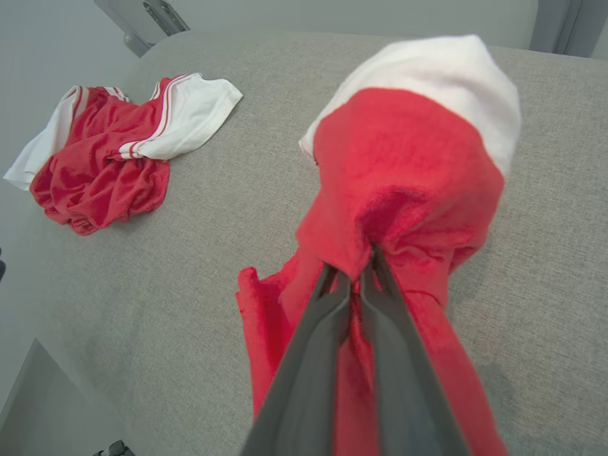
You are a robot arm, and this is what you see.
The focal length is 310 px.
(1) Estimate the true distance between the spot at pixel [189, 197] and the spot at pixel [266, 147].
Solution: around 3.7 inches
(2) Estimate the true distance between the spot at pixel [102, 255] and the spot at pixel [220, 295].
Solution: around 6.8 inches
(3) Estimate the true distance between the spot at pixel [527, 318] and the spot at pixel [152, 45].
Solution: around 40.3 inches
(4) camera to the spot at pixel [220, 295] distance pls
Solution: around 10.9 inches
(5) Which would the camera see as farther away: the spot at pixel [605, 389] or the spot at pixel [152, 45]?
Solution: the spot at pixel [152, 45]
